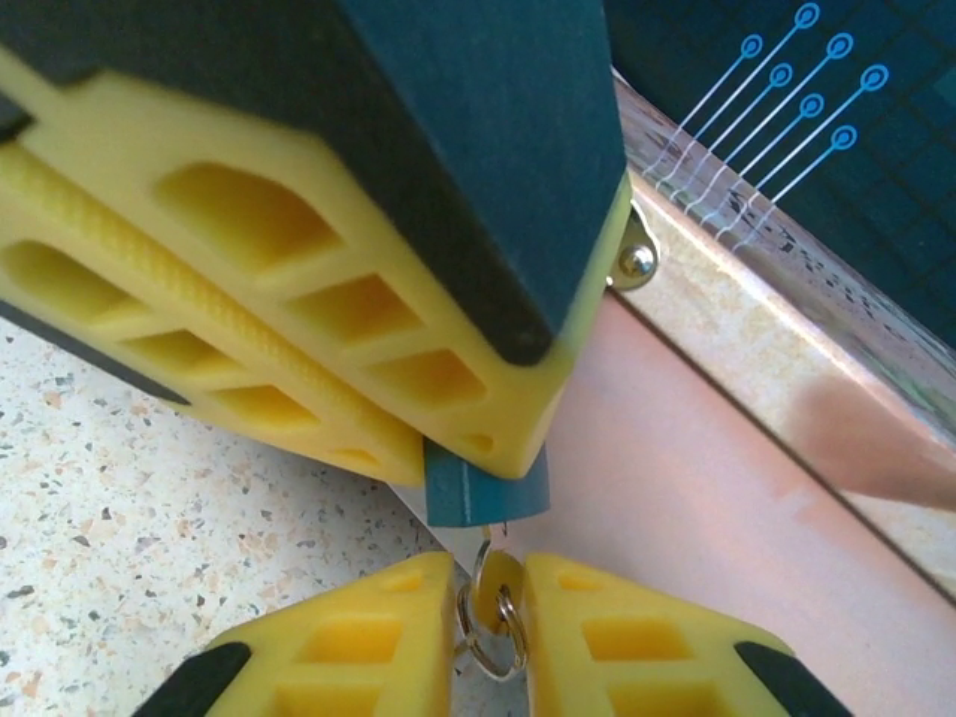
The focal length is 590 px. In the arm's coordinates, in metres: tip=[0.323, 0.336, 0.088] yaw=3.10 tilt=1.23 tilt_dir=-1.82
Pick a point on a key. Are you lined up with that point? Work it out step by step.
Key: at (492, 583)
Spot straight below the gripper: (488, 581)
Error right in the picture: about 0.000 m
Error up in the picture: about 0.000 m
Picture right, in the arm's axes = (cos(yaw), sin(yaw)) = (cos(3.10), sin(3.10)) = (-0.999, 0.042)
Picture up, in the arm's axes = (-sin(yaw), cos(yaw)) = (-0.042, -0.999)
Move = error right * picture right + error up * picture up = 0.000 * (-0.999, 0.042) + 0.000 * (-0.042, -0.999) = (0.000, 0.000) m
Goal = tip + move = (0.323, 0.336) + (0.000, 0.000) = (0.323, 0.336) m
Length of the move = sqrt(0.000^2 + 0.000^2) = 0.000 m
Lined up (within 0.02 m)? 0.000 < 0.02, so yes
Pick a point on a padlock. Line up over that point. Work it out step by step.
Padlock: at (480, 489)
Spot straight below the gripper: (488, 581)
Error right in the picture: about -0.014 m
Error up in the picture: about 0.002 m
Picture right, in the arm's axes = (cos(yaw), sin(yaw)) = (cos(3.10), sin(3.10)) = (-0.999, 0.042)
Picture up, in the arm's axes = (-sin(yaw), cos(yaw)) = (-0.042, -0.999)
Move = error right * picture right + error up * picture up = -0.014 * (-0.999, 0.042) + 0.002 * (-0.042, -0.999) = (0.014, -0.003) m
Goal = tip + move = (0.323, 0.336) + (0.014, -0.003) = (0.337, 0.333) m
Length of the move = sqrt(0.014^2 + (-0.003)^2) = 0.014 m
Lined up already (within 0.02 m)? 0.014 < 0.02, so yes
